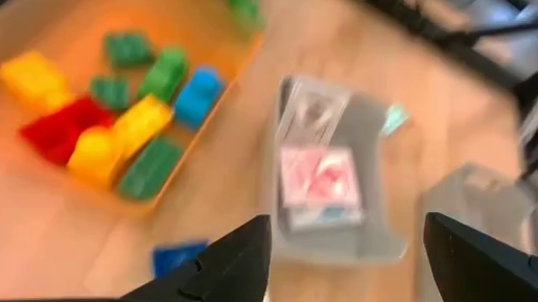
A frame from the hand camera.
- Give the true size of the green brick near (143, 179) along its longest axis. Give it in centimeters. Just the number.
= 6.5
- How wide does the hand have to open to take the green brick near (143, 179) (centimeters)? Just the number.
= 3.3
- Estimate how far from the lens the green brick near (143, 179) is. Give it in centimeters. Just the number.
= 30.8
